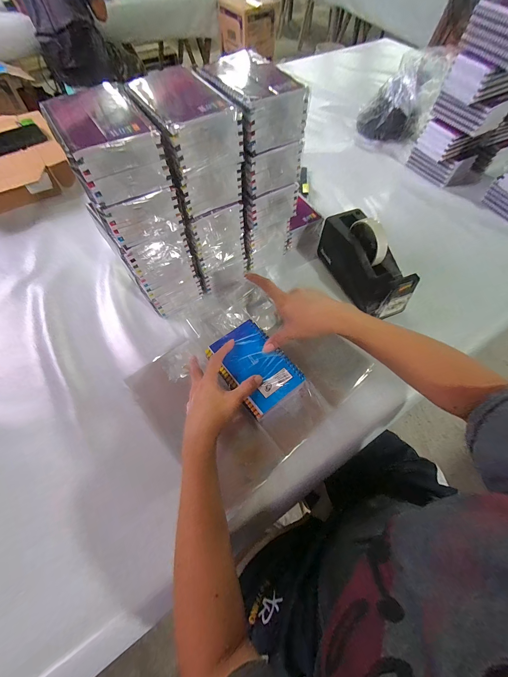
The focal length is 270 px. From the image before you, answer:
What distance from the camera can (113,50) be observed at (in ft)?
4.600

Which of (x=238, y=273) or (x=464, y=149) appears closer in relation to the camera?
(x=238, y=273)

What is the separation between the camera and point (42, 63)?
4.399 ft

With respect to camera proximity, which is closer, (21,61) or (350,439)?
(350,439)

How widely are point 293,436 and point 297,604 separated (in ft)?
0.762

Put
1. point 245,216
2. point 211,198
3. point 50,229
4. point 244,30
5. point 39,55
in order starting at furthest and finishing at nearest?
point 244,30, point 39,55, point 50,229, point 245,216, point 211,198

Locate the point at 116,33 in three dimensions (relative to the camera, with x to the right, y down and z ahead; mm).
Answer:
(-881, -1961, 1704)

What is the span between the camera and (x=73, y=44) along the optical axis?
1307mm

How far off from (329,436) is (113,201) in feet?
1.364

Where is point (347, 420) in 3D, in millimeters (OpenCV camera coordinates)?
(141, 124, 402)

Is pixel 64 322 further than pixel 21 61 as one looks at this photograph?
No

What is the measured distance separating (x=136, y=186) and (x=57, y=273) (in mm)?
373

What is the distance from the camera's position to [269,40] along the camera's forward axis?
162.1cm

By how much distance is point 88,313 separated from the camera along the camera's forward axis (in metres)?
0.503

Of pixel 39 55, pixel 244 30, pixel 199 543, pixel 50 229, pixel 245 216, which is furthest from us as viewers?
pixel 244 30

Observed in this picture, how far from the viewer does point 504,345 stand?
1.271m

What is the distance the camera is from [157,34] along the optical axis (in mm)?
1756

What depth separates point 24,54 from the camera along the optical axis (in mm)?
1295

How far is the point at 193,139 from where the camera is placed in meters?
0.296

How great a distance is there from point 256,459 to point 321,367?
0.178 metres

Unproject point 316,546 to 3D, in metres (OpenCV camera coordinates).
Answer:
(0.097, 0.323, 0.413)

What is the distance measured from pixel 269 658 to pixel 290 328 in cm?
44.9

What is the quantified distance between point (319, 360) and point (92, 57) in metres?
1.970
